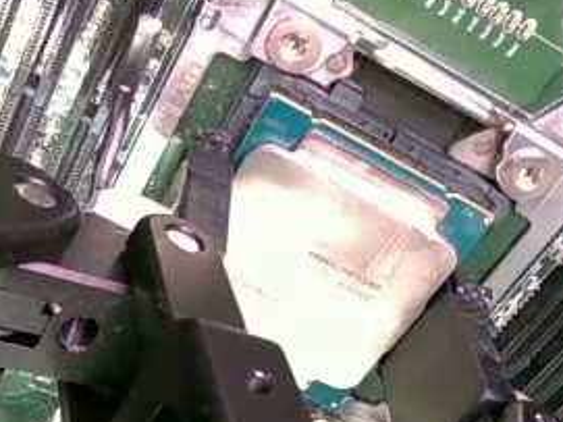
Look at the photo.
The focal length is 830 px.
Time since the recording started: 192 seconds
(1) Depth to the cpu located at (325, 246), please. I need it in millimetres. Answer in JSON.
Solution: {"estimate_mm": 146}
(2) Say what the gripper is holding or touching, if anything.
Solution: The gripper's black fingers are at or around a CPU with a silver metal lid.
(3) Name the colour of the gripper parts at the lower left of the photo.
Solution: Black
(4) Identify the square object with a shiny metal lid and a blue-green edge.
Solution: A CPU
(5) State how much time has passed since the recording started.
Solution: 192 seconds
